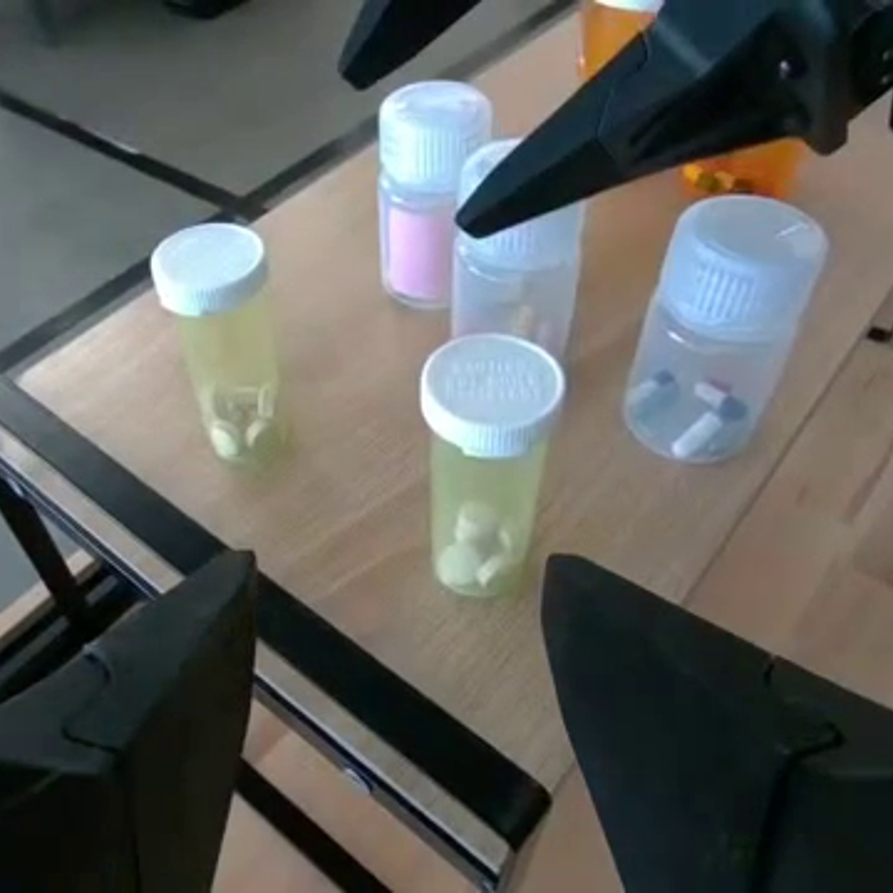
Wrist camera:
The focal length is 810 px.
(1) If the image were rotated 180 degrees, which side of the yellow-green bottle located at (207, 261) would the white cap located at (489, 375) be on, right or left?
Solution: Left.
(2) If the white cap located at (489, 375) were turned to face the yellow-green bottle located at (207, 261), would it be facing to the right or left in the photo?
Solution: Left.
